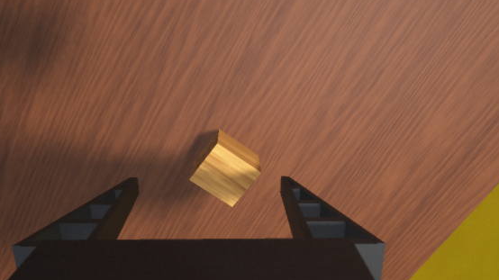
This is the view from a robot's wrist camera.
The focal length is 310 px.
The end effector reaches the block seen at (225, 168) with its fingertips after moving 0.8 cm right, 0.3 cm up and 1.2 cm forward.
